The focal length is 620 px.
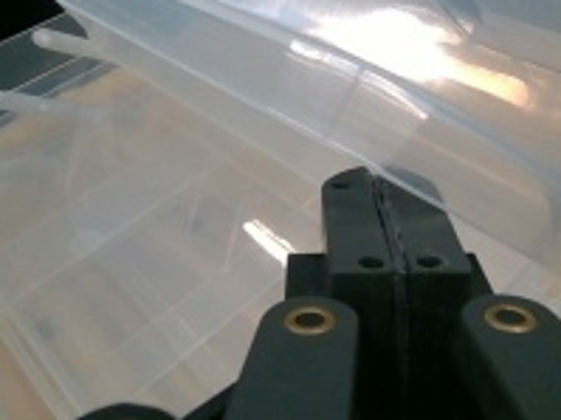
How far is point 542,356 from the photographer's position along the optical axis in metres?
0.061

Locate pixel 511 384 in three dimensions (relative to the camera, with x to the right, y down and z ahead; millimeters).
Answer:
(22, 17, 58)

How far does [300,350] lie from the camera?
0.215 feet

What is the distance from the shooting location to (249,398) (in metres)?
0.059

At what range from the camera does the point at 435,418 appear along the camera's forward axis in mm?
80

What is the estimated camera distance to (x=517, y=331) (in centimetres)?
6.6

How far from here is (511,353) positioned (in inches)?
2.46

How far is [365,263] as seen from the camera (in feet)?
0.271

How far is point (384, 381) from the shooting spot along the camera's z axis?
80mm

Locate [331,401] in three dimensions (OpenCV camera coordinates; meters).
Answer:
(0.005, 0.018, 0.058)

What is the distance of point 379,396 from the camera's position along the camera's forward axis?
80 millimetres
